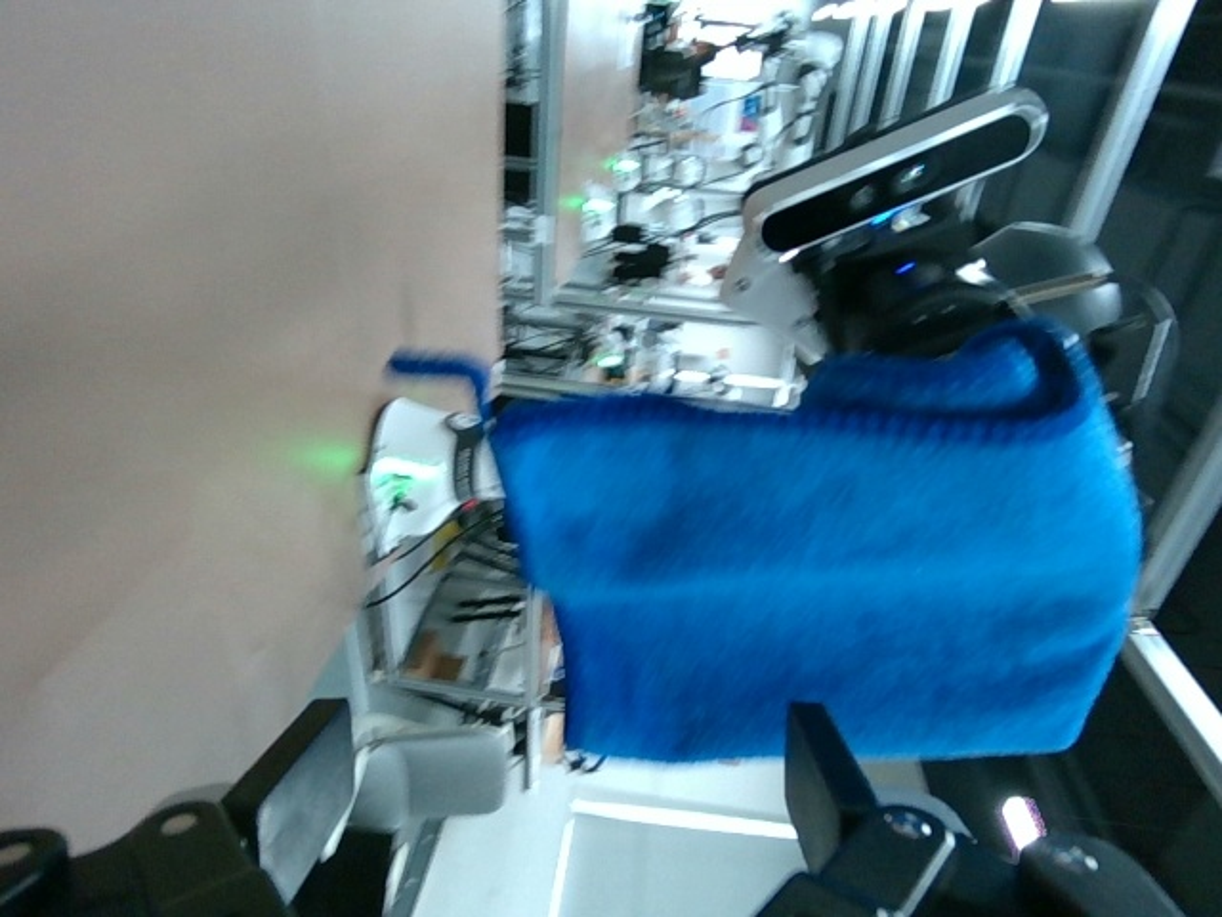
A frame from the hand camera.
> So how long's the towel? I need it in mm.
159 millimeters.
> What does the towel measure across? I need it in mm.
102 millimeters.
